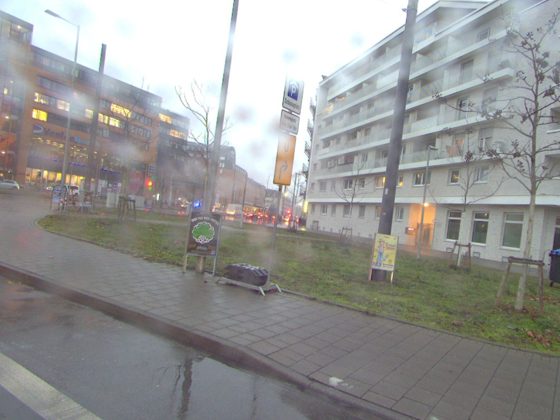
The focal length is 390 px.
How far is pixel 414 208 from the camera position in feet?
117

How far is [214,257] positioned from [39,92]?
91126 millimetres

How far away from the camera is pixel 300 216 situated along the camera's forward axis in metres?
7.10

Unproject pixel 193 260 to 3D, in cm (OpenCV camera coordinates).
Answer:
(-209, 119, 987)

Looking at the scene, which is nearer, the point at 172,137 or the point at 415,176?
the point at 172,137

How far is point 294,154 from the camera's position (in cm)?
730

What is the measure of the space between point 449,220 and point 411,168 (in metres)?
6.05

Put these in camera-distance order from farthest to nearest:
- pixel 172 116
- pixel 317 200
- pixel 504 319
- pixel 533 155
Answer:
pixel 317 200 → pixel 172 116 → pixel 533 155 → pixel 504 319

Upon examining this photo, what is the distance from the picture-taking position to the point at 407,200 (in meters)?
35.3

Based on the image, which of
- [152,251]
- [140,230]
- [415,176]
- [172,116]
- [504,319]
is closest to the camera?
[504,319]

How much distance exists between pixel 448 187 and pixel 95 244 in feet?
88.7

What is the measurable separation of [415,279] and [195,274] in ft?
20.5

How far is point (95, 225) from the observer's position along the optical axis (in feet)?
52.8

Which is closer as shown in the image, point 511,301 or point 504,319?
point 504,319

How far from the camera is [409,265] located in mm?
14763

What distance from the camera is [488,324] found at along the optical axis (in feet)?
21.0

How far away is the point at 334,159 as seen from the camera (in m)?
51.9

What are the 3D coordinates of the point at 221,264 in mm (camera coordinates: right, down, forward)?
(-1418, 1299, 9859)

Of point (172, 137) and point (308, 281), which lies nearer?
point (308, 281)

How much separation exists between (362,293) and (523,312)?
10.6ft

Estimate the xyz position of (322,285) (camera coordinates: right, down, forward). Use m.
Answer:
(0.95, 1.61, 8.57)

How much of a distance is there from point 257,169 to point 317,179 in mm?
48244

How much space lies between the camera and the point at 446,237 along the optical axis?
3088cm
